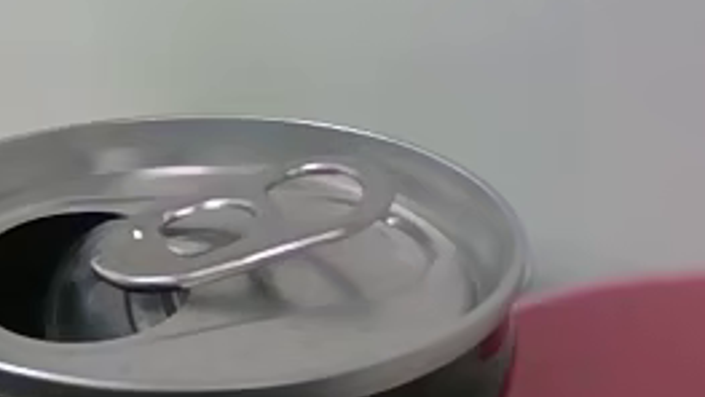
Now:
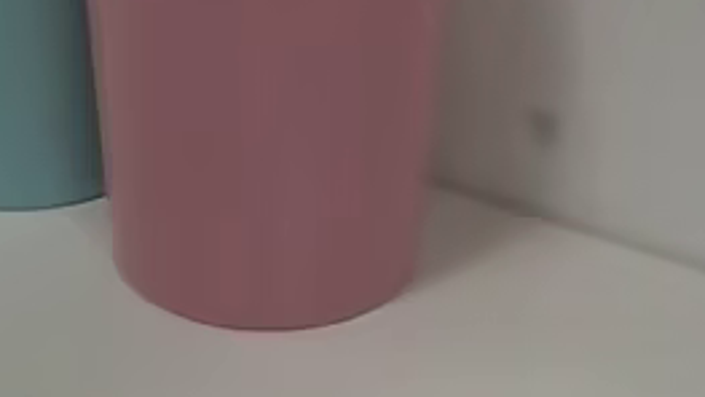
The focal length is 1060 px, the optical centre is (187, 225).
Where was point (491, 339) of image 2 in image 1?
out of view
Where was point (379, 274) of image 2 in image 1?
out of view
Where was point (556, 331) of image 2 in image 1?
out of view
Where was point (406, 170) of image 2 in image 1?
out of view
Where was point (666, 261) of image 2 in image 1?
out of view
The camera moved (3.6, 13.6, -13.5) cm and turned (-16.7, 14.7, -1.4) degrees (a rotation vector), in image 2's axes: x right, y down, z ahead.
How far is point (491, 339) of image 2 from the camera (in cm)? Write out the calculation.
Same point in image 1: out of view, so can't triangulate
Estimated depth ≈ 45.2 cm
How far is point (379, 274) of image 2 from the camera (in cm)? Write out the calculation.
Same point in image 1: out of view, so can't triangulate
Estimated depth ≈ 46.6 cm
